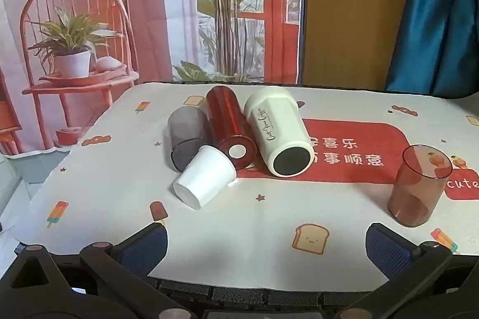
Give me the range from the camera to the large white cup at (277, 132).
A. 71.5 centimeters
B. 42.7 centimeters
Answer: B.
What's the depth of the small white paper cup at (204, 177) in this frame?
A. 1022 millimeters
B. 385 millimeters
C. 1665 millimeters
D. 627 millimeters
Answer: B.
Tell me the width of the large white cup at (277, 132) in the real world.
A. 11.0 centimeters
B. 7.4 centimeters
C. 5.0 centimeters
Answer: B.
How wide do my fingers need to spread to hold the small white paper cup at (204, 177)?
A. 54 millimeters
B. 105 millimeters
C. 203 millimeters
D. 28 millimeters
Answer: A.
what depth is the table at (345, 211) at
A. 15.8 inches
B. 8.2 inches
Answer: A.
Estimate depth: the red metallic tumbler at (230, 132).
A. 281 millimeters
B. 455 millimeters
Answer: B.
